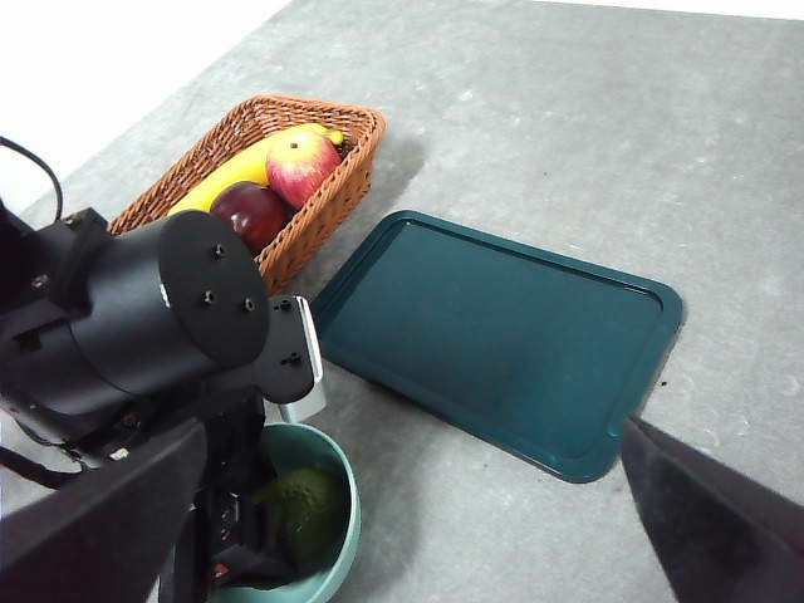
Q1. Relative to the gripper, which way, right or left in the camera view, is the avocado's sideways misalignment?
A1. Left.

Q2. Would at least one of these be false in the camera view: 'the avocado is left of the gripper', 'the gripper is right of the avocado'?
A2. No.

